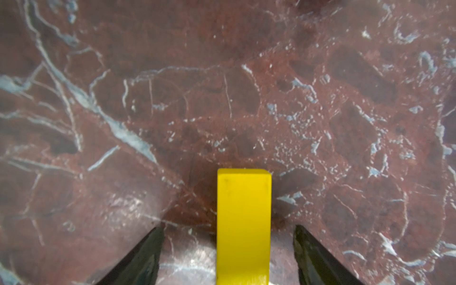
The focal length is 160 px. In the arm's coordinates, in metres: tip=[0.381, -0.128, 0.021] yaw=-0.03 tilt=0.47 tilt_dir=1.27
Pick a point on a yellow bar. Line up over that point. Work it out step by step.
Yellow bar: at (243, 185)
Where the gripper would land: (227, 232)
Error right in the image ≈ 0.006 m
Error up in the image ≈ 0.029 m
Image right, in the arm's axes = (cos(yaw), sin(yaw)) = (cos(-0.03), sin(-0.03)) = (1.000, -0.030)
Image up, in the arm's axes = (-sin(yaw), cos(yaw)) = (0.030, 1.000)
Move = error right * image right + error up * image up = 0.006 * (1.000, -0.030) + 0.029 * (0.030, 1.000) = (0.007, 0.029) m
New position = tip + move = (0.381, -0.128) + (0.007, 0.029) = (0.388, -0.099) m
Length of the move = sqrt(0.007^2 + 0.029^2) = 0.030 m
Lined up before the move (within 0.02 m)? 0.030 >= 0.02, so no
